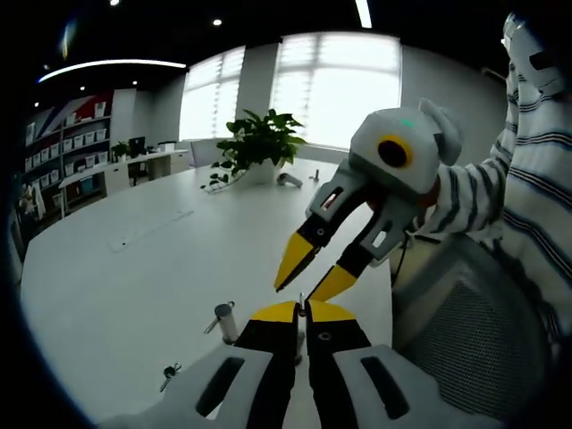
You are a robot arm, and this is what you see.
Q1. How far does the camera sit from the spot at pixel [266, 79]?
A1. Estimated at 2174 mm.

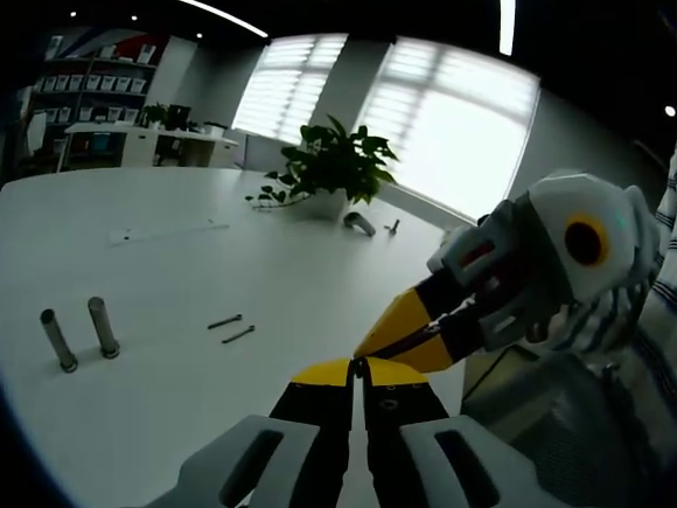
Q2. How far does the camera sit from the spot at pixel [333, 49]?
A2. Estimated at 2476 mm.

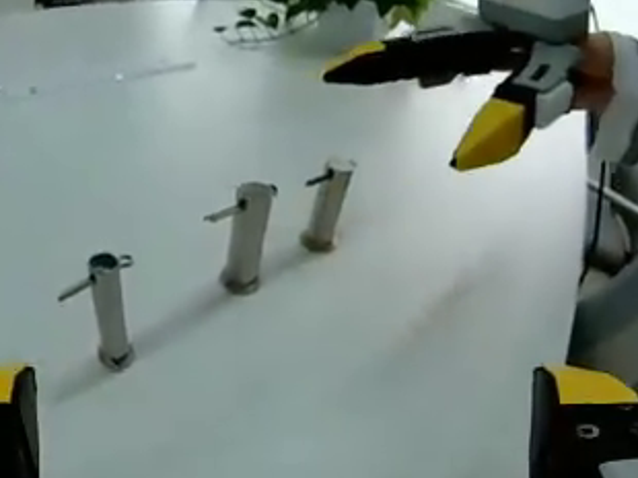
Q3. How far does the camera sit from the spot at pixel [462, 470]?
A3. Estimated at 191 mm.

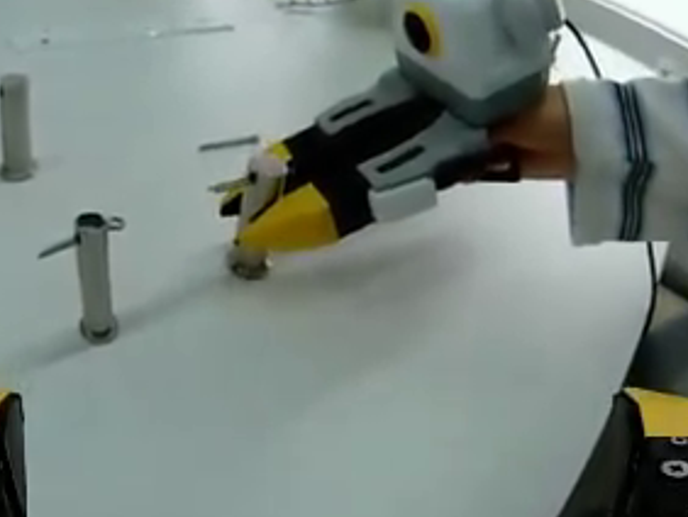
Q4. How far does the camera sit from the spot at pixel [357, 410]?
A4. Estimated at 230 mm.

